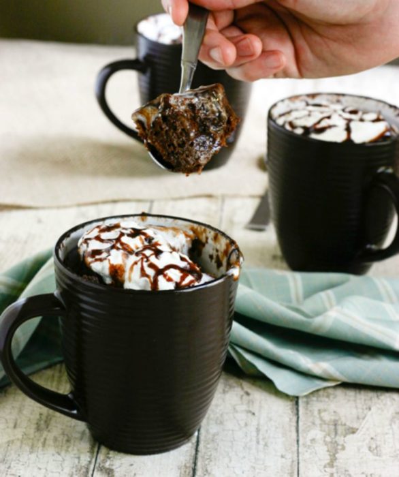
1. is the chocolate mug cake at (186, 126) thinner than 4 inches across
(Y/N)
Y.
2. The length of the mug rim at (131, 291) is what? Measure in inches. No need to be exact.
Around 4 inches.
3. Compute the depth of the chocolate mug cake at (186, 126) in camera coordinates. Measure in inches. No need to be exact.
Around 27 inches.
